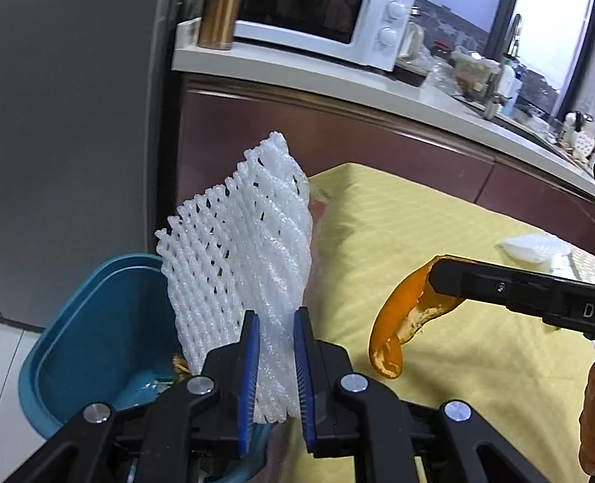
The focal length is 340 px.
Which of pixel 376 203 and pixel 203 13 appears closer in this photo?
pixel 376 203

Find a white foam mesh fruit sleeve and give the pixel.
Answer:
[238,263]

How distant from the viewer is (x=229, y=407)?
7.2 centimetres

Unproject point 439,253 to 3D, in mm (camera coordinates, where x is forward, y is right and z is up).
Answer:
(346, 155, -13)

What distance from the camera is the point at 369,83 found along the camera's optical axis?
0.607 meters

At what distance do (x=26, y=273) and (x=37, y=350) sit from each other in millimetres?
645

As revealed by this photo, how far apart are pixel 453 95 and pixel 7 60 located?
4.149ft

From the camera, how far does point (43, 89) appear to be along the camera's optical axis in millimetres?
399

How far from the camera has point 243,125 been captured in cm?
60.7

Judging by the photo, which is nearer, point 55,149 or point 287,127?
point 55,149

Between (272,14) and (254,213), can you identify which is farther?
(272,14)

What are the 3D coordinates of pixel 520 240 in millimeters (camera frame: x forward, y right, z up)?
(389, 306, 0)

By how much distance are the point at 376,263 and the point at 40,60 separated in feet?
1.892

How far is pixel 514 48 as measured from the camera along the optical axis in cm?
83.3

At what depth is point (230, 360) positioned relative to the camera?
0.296 feet

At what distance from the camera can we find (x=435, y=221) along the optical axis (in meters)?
0.399

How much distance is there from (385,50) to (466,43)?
29.64 inches

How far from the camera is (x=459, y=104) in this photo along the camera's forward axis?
0.848 m
